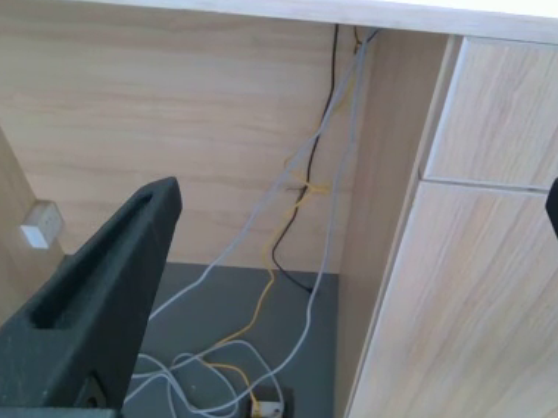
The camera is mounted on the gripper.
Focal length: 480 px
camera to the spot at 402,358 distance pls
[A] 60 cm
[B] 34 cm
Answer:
[A] 60 cm
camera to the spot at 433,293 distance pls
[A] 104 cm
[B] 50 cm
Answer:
[B] 50 cm
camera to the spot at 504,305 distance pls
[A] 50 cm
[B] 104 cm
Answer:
[A] 50 cm
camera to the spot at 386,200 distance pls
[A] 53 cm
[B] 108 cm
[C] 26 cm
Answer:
[A] 53 cm
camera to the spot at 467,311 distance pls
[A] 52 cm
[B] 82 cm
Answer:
[A] 52 cm
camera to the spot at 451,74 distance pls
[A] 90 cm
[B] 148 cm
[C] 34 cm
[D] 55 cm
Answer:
[C] 34 cm
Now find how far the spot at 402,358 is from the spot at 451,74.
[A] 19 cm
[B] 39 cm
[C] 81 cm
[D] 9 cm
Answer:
[B] 39 cm
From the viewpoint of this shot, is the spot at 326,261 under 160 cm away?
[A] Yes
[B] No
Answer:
[A] Yes
